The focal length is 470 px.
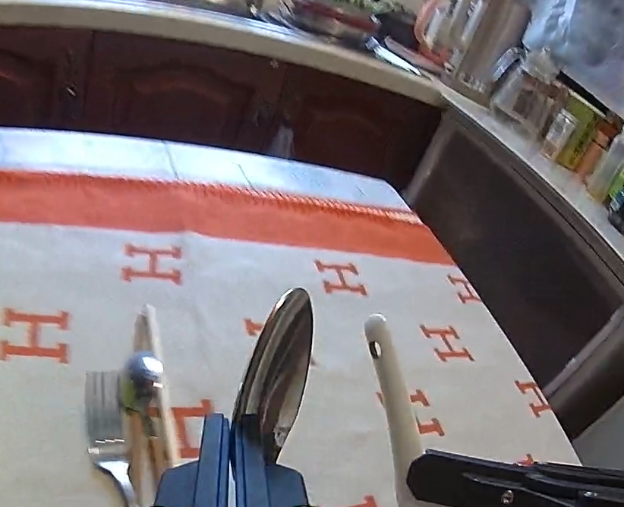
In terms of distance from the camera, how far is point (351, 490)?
264 millimetres

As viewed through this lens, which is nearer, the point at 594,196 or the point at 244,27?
the point at 244,27

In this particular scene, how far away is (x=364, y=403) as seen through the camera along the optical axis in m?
0.327

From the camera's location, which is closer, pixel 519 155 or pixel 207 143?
pixel 519 155

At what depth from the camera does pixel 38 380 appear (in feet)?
0.768

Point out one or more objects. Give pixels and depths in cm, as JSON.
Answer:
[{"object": "large metal spoon", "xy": [281, 354], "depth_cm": 12.7}, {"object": "small spoon", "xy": [144, 375], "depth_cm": 25.7}, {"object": "fork", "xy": [104, 424], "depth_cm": 23.2}]

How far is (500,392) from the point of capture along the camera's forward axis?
15.79 inches

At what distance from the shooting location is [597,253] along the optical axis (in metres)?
0.659

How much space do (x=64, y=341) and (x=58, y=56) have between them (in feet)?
2.002

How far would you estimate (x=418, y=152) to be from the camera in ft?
3.513

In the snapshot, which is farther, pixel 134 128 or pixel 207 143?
pixel 207 143

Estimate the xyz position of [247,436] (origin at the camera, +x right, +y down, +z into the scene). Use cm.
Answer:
(-1.5, 4.4, 10.6)

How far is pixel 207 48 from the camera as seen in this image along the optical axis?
76.0cm

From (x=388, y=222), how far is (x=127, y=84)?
1.689 ft

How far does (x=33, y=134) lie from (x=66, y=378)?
0.341 meters

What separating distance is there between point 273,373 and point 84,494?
15.6cm

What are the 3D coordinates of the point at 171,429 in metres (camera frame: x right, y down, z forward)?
(-0.079, 0.100, 0.244)

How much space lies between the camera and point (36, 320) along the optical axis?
26.6 cm
